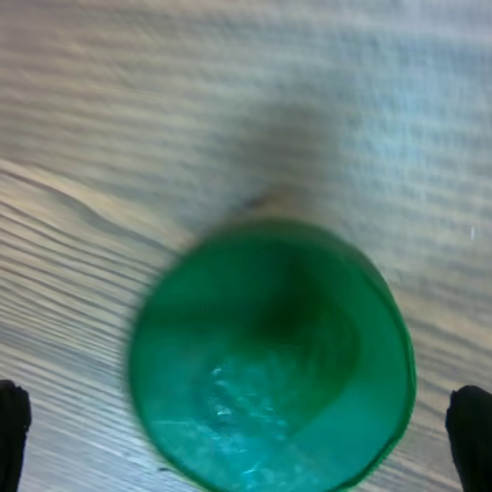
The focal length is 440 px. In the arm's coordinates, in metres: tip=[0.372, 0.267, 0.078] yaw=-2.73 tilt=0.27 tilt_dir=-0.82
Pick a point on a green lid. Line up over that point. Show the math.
Green lid: at (274, 368)
Spot straight below the gripper: (247, 400)
Offset right in the image: about 0.005 m
Offset up in the image: about 0.007 m
Image right, in the arm's axes = (cos(yaw), sin(yaw)) = (cos(-2.73), sin(-2.73)) = (-0.916, -0.400)
Image up, in the arm's axes = (-sin(yaw), cos(yaw)) = (0.400, -0.916)
Move = offset right * image right + offset up * image up = 0.005 * (-0.916, -0.400) + 0.007 * (0.400, -0.916) = (-0.002, -0.008) m
Goal = tip + move = (0.372, 0.267) + (-0.002, -0.008) = (0.370, 0.259) m
Distance to move = sqrt((-0.002)^2 + (-0.008)^2) = 0.008 m
Already lined up (within 0.02 m)? 0.008 < 0.02, so yes
